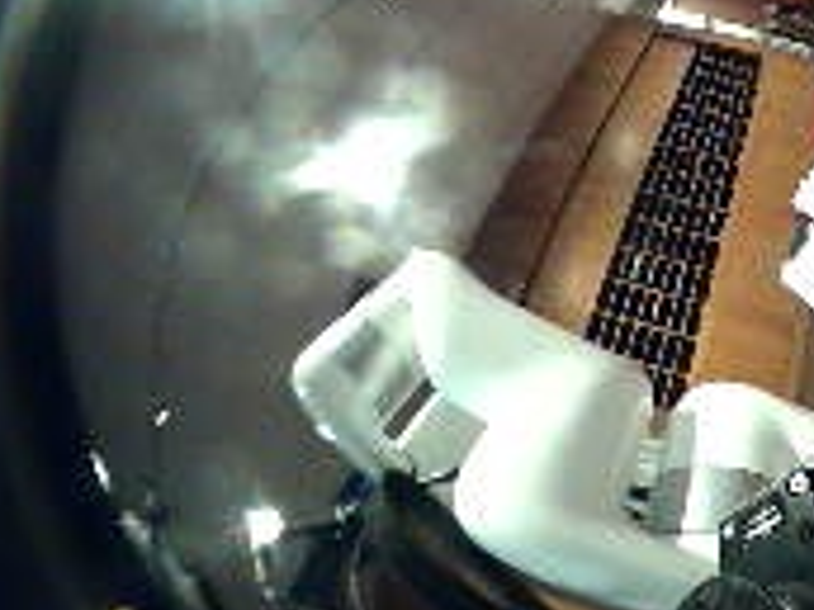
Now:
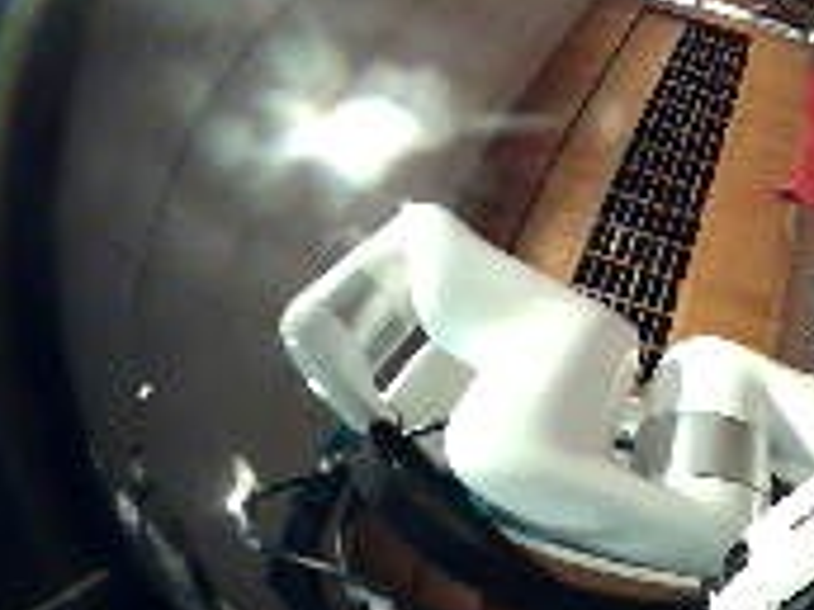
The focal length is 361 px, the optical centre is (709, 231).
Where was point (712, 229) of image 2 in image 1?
[731, 251]
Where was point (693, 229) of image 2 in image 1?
[712, 251]
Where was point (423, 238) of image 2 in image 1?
[427, 289]
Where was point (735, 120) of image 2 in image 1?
[750, 139]
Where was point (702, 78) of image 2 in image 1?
[715, 98]
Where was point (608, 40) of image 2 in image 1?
[618, 66]
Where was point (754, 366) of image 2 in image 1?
[772, 410]
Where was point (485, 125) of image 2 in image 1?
[500, 154]
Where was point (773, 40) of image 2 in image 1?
[784, 57]
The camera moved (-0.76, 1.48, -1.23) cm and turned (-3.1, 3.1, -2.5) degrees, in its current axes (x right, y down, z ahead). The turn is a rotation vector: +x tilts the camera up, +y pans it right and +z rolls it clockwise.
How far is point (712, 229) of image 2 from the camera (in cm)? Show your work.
Match in image 1: (731, 251)
Lens distortion: small
Without the rotation = (731, 251) rotated by (3.1, -3.1, 2.5) degrees = (711, 232)
Parallax in y = 232 - 229 = 3 px, too small to triangulate
Depth ≈ 303.0 cm
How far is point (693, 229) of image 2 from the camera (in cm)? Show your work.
Match in image 1: (712, 251)
Lens distortion: small
Without the rotation = (712, 251) rotated by (3.1, -3.1, 2.5) degrees = (692, 231)
Parallax in y = 231 - 229 = 2 px, too small to triangulate
Depth ≈ 301.1 cm
